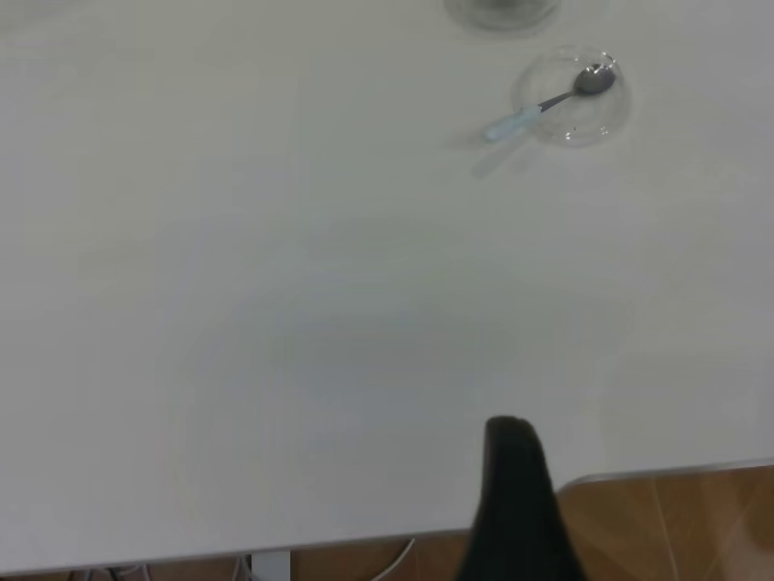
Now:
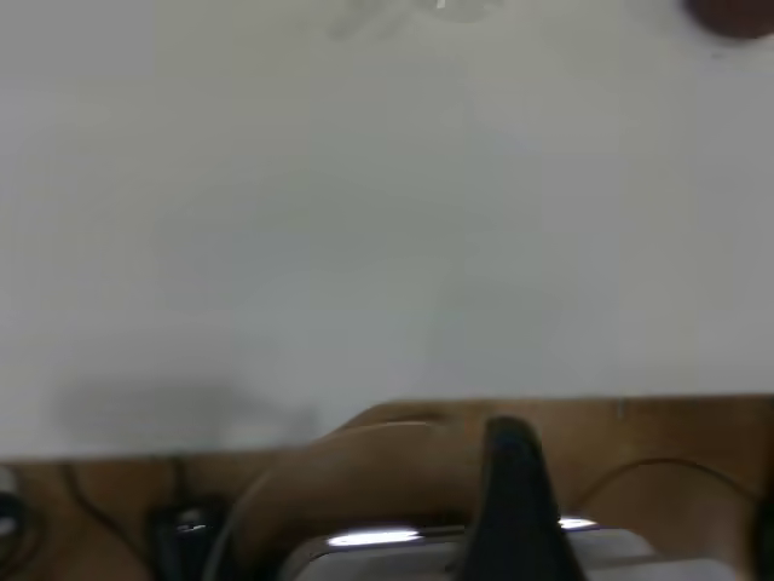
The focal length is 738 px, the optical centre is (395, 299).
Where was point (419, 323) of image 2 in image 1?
[597, 400]
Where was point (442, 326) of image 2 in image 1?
[621, 401]
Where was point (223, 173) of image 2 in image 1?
[397, 292]
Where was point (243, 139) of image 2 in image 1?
[411, 264]
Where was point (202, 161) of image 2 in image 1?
[379, 285]
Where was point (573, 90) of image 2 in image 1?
[704, 178]
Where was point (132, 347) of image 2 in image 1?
[335, 446]
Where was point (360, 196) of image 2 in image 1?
[519, 294]
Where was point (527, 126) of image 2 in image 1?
[666, 214]
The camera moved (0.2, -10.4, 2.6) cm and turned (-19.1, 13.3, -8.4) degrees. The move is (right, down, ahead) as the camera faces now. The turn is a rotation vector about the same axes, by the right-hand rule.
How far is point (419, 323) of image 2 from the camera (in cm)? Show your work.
Same point in image 1: (597, 400)
Lens distortion: small
With the camera's turn undone = (597, 400) rotated by (19.1, -13.3, 8.4) degrees = (422, 167)
Disparity in y = 167 - 323 = -156 px
Pixels from centre = 167 - 299 = -132 px
Depth = (focal length * move down - pixels from centre * move ahead) / disparity = (738 * (-10.4) - (-132) * 2.6) / (-156) = (-7675.2 - (-343.2)) / (-156) = -7332 / (-156) = 47.0 cm
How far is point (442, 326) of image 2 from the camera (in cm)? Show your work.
Same point in image 1: (621, 401)
Lens distortion: small
With the camera's turn undone = (621, 401) rotated by (19.1, -13.3, 8.4) degrees = (444, 172)
Disparity in y = 172 - 326 = -154 px
Pixels from centre = 172 - 299 = -127 px
Depth = (focal length * move down - pixels from centre * move ahead) / disparity = (738 * (-10.4) - (-127) * 2.6) / (-154) = (-7675.2 - (-330.2)) / (-154) = -7345 / (-154) = 47.7 cm
